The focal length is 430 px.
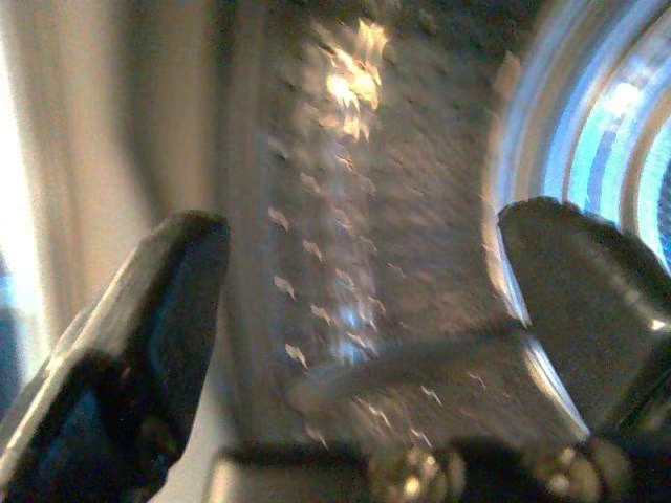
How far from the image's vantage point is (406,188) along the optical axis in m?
0.47

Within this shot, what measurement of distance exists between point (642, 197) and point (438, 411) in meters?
0.33

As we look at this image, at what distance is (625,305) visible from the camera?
6.3cm

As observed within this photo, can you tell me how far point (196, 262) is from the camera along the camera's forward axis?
0.08 meters

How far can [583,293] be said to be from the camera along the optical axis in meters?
0.07

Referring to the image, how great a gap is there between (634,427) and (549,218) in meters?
0.04

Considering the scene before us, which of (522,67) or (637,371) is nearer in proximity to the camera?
(637,371)

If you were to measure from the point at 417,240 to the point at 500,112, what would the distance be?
17.6cm

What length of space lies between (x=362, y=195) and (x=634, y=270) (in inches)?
14.87

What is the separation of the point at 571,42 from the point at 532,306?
468mm

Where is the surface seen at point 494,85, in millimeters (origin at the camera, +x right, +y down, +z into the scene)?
(177, -180, 473)

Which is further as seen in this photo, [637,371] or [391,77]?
[391,77]

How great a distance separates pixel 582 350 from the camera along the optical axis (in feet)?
0.24

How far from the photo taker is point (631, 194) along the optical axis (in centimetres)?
47.4

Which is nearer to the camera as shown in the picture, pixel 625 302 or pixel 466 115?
pixel 625 302

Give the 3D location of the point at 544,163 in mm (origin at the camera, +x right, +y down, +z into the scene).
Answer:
(239, -94, 485)

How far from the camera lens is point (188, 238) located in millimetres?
75

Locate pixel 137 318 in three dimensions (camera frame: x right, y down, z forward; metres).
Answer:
(-0.028, 0.010, 0.061)

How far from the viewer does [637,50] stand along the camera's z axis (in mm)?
433

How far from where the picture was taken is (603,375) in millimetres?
67
